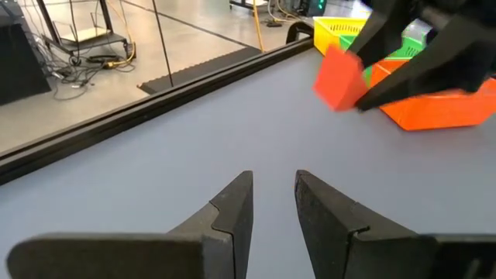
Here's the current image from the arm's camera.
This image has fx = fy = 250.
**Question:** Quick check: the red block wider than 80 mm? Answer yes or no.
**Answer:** no

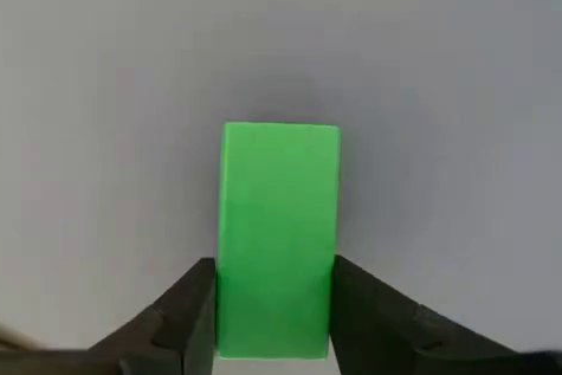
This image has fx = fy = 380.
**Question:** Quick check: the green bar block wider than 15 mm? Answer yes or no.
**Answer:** yes

